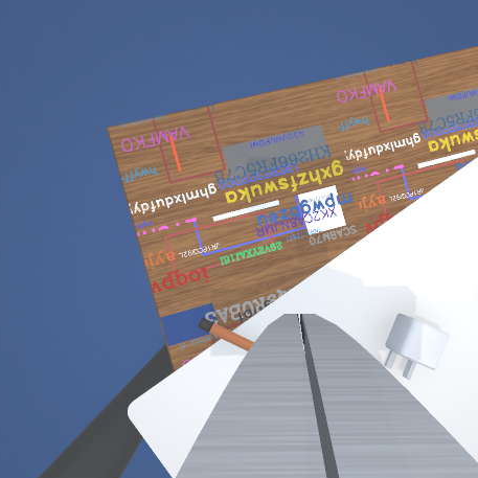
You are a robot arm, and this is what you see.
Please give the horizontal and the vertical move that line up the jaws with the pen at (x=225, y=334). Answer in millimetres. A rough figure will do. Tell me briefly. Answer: Just 59 millimeters left and 97 millimeters down.
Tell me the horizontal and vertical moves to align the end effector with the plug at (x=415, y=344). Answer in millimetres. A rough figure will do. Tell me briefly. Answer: Translate 119 millimeters right and 101 millimeters down.
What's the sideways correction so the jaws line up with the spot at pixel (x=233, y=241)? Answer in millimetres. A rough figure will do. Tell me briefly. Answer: Something like 53 millimeters left.
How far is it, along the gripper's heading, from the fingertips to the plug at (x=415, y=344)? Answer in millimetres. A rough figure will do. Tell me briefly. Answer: Roughly 123 millimeters ahead of the tips.
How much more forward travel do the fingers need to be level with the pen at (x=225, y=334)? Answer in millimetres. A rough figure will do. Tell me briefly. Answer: 134 millimeters forward.
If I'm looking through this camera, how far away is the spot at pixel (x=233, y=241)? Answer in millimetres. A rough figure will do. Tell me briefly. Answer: That's 310 millimeters.
